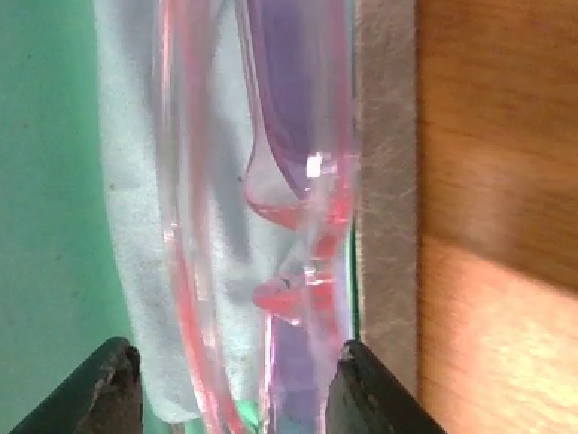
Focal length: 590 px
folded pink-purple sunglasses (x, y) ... [267, 105]
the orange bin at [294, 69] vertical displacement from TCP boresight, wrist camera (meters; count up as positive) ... not in this picture
